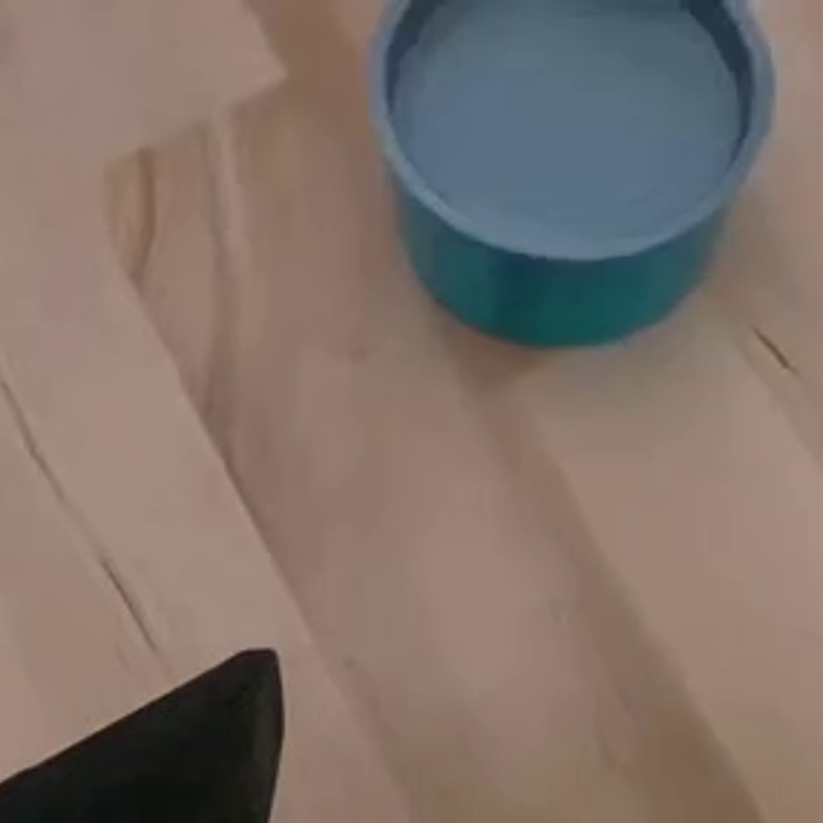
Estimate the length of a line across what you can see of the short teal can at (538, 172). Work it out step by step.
True size ≈ 5.5 cm
Opposite edges: (392, 172), (746, 172)
Size in pixels = 746 − 392 = 354 px
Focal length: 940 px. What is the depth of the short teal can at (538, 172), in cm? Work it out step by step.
Depth = focal length × true size ÷ size in pixels = 940 × 5.5 ÷ 354 = 14.6 cm
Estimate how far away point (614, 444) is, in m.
0.17
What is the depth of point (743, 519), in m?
0.16
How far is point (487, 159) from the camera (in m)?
0.15
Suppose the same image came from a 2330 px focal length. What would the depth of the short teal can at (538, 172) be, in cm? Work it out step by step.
Depth = focal length × true size ÷ size in pixels = 2330 × 5.5 ÷ 354 = 36.2 cm
